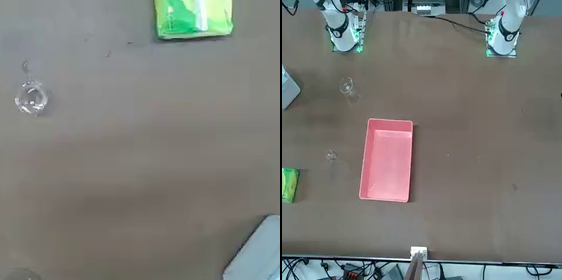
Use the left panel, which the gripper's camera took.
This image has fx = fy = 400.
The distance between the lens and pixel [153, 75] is 0.580 metres.
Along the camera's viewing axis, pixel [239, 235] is 0.636 metres out.
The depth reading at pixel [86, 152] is 0.589 metres.
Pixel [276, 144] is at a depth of 0.615 metres.
